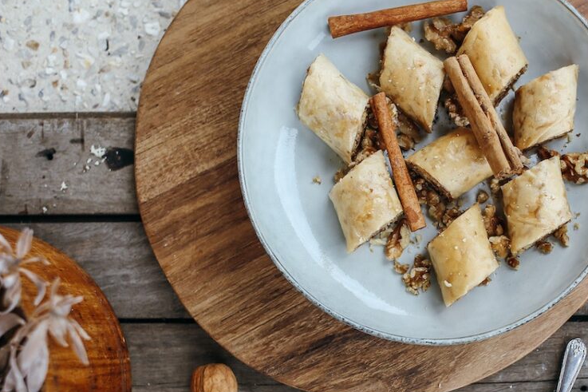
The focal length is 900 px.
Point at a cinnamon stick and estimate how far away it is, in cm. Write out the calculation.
Pixel: (395, 16)
Endpoints: (329, 28), (467, 2)
Apparent span = √((467 − 329)² + (28 − 2)²) = 140 px
Actual span ≈ 9.2 cm
Depth = focal length × actual span / apparent span = 900 × 9.2 / 140 = 59.1 cm
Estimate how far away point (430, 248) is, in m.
0.598
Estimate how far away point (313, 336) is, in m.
0.604
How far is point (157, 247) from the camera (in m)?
0.595
